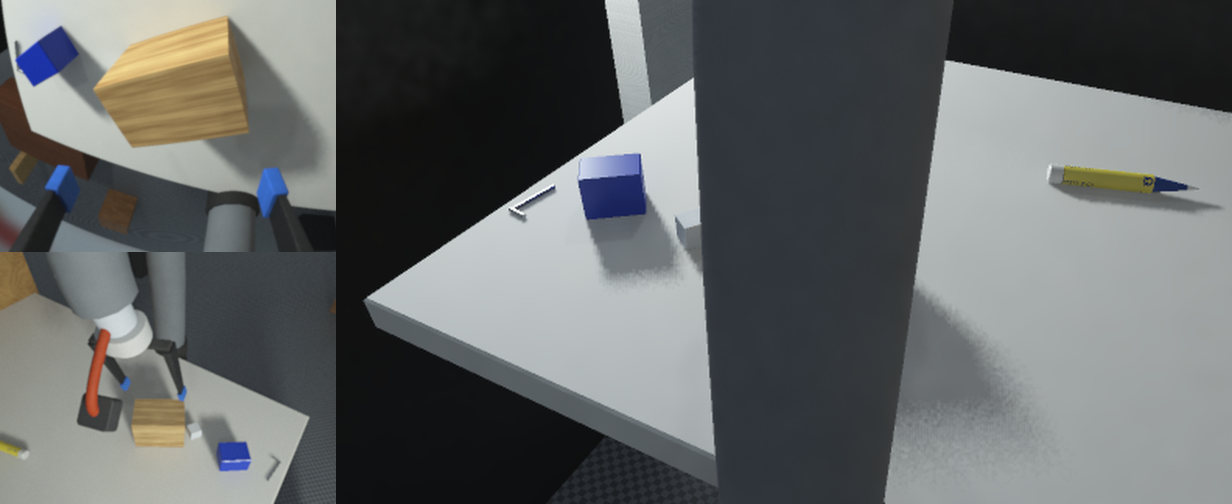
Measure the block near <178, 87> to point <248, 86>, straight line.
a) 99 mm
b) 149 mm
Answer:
a) 99 mm
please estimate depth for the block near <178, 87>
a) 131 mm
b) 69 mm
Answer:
a) 131 mm
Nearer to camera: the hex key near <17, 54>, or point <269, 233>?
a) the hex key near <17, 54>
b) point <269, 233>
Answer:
a) the hex key near <17, 54>
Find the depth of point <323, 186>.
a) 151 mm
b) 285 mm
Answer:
b) 285 mm
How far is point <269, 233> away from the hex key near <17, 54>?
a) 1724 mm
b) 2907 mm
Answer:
b) 2907 mm
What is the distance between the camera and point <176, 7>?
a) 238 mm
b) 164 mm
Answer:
b) 164 mm
